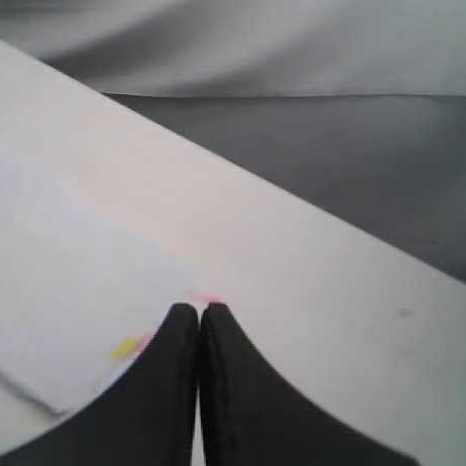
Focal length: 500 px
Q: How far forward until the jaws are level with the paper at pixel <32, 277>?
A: Looks like 366 mm.
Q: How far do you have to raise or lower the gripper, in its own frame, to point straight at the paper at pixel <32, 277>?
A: It's 156 mm down in the gripper's frame.
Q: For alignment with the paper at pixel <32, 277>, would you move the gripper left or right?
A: left
